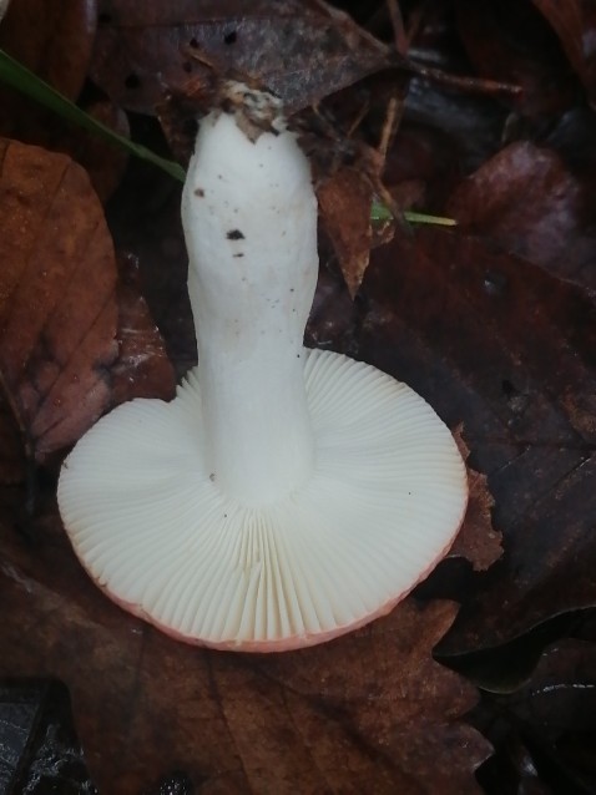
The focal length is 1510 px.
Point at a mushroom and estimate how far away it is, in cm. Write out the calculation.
Position in the image: (263, 434)
Opposite edges: (248, 90), (268, 648)
Apparent size = √((268 − 248)² + (648 − 90)²) = 558 px
Physical size ≈ 7.3 cm
Depth = focal length × physical size / apparent size = 1510 × 7.3 / 558 = 19.8 cm
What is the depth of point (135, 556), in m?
0.198
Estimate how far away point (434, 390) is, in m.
0.229
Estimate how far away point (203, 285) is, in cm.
18.2
